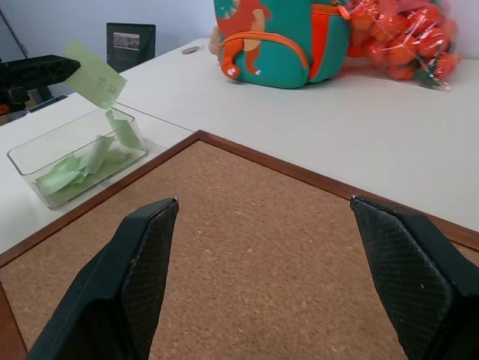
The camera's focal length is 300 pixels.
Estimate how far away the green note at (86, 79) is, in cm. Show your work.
Real size ≈ 4.7 cm
Edges: (77, 91), (102, 60)
Size in the image = sqrt((102 - 77)^2 + (91 - 60)^2) = 40 px
Distance from the camera = focal length * real size / size in the image = 300 * 4.7 / 40 = 35.2 cm
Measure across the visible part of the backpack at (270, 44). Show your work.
Real size ≈ 21.4 cm
Edges: (221, 44), (349, 44)
Size in the image = 349 - 221 = 128 px
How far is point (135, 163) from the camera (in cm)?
38.2
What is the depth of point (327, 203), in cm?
26.8
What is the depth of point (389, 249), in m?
0.08
